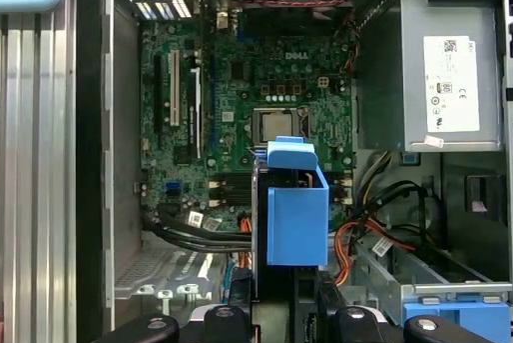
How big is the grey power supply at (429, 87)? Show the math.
True span: about 12.2 cm
Edges: (429, 2), (429, 151)
Span in the image = 151 - 2 = 149 px
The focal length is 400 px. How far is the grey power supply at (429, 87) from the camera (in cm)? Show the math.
Depth = focal length * true span / span in the image = 400 * 12.2 / 149 = 32.8 cm
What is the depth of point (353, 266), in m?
0.42
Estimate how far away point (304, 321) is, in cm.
13.4
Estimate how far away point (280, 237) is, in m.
0.12
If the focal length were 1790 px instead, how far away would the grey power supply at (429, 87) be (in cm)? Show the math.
Depth = focal length * true span / span in the image = 1790 * 12.2 / 149 = 146.6 cm
